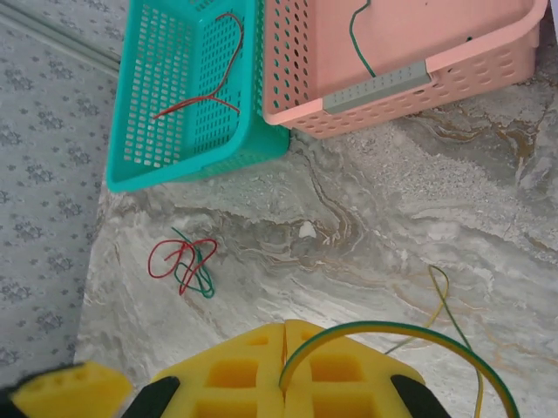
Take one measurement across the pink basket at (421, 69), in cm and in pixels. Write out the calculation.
Actual size ≈ 21.3 cm
Edge pixels: (265, 69), (534, 69)
Apparent size = 534 - 265 = 269 px
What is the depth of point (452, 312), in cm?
25.9
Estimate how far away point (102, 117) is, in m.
0.785
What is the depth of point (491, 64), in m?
0.229
